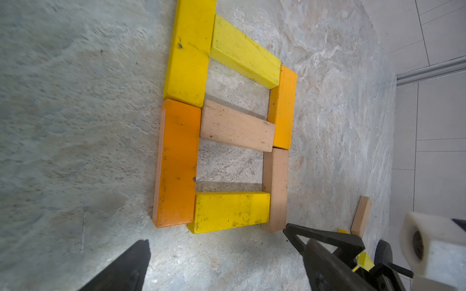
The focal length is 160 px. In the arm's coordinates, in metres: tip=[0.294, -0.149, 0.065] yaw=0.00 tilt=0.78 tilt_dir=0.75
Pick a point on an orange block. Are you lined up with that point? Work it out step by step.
Orange block: at (180, 116)
Where the gripper would land if lowered vertically: (195, 222)
Gap right in the picture ≈ -0.014 m
Gap up in the picture ≈ 0.077 m
Picture right, in the arm's axes = (cos(yaw), sin(yaw)) = (cos(0.00), sin(0.00)) = (1.000, 0.000)
Picture up, in the arm's axes = (-sin(yaw), cos(yaw)) = (0.000, 1.000)
Move = gap right × picture right + gap up × picture up = -0.014 × (1.000, 0.000) + 0.077 × (0.000, 1.000) = (-0.014, 0.077) m
New position = tip + move = (0.294, -0.149) + (-0.014, 0.077) = (0.280, -0.072) m
Length of the move = √((-0.014)² + 0.077²) = 0.078 m
Lined up (within 0.02 m)? 0.078 ≥ 0.02, so no
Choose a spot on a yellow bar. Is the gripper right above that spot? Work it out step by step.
Yellow bar: at (193, 27)
Where the gripper would land if lowered vertically: (195, 222)
Gap right in the picture ≈ -0.004 m
Gap up in the picture ≈ 0.144 m
Picture right, in the arm's axes = (cos(yaw), sin(yaw)) = (cos(0.00), sin(0.00)) = (1.000, 0.000)
Picture up, in the arm's axes = (-sin(yaw), cos(yaw)) = (0.000, 1.000)
Move = gap right × picture right + gap up × picture up = -0.004 × (1.000, 0.000) + 0.144 × (0.000, 1.000) = (-0.004, 0.144) m
New position = tip + move = (0.294, -0.149) + (-0.004, 0.144) = (0.290, -0.005) m
Length of the move = √((-0.004)² + 0.144²) = 0.144 m
Lined up (within 0.02 m)? 0.144 ≥ 0.02, so no
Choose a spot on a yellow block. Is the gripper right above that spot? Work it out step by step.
Yellow block: at (235, 50)
Where the gripper would land if lowered vertically: (195, 222)
Gap right in the picture ≈ 0.036 m
Gap up in the picture ≈ 0.141 m
Picture right, in the arm's axes = (cos(yaw), sin(yaw)) = (cos(0.00), sin(0.00)) = (1.000, 0.000)
Picture up, in the arm's axes = (-sin(yaw), cos(yaw)) = (0.000, 1.000)
Move = gap right × picture right + gap up × picture up = 0.036 × (1.000, 0.000) + 0.141 × (0.000, 1.000) = (0.036, 0.141) m
New position = tip + move = (0.294, -0.149) + (0.036, 0.141) = (0.330, -0.008) m
Length of the move = √(0.036² + 0.141²) = 0.146 m
Lined up (within 0.02 m)? 0.146 ≥ 0.02, so no
